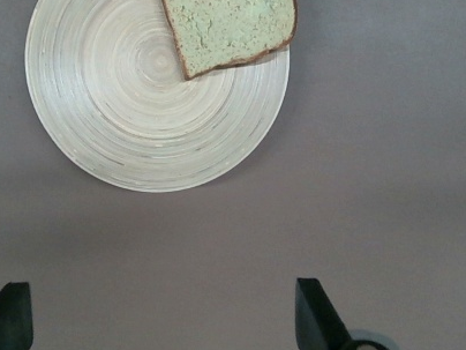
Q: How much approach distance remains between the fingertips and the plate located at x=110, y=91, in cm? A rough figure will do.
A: 38
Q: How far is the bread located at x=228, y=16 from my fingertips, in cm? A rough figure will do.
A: 38
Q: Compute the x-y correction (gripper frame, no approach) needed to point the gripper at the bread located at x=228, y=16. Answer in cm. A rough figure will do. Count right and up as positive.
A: [5, 15]
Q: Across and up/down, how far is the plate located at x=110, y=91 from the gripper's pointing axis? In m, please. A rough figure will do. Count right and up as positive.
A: [-0.09, 0.06]
